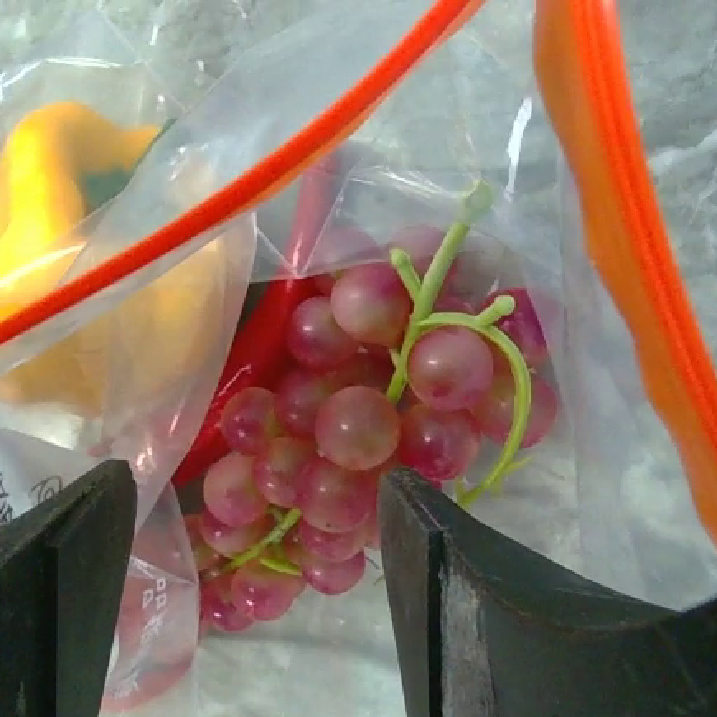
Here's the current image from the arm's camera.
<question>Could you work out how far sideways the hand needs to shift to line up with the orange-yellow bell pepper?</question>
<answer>left by 4.9 centimetres</answer>
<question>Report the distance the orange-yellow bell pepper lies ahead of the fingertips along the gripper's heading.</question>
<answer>8.0 centimetres</answer>
